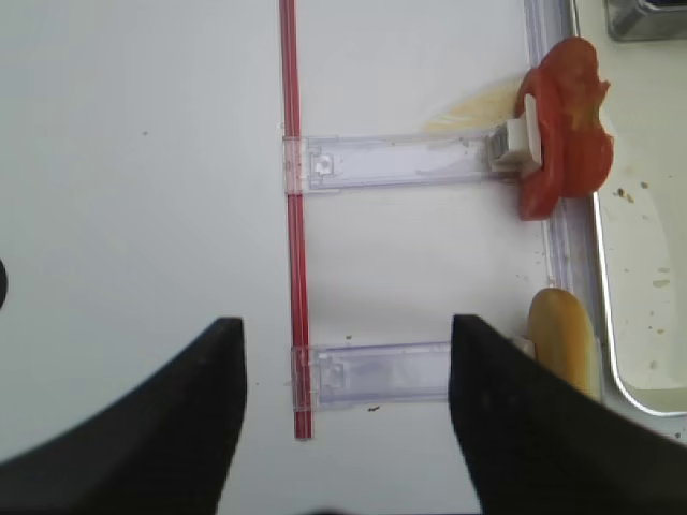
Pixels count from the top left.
**Question:** Sideways move to line up with the red strip, please.
Options: 26 millimeters to the right | 26 millimeters to the left
**Answer:** 26 millimeters to the left

**Question:** In gripper-forward terms, how far away is the red strip from the tips?
Options: 177 millimeters | 101 millimeters
**Answer:** 177 millimeters

**Question:** Along the tool's up/down axis, how far is the red strip from the gripper's pointing line?
Options: 135 millimeters down | 135 millimeters up
**Answer:** 135 millimeters down

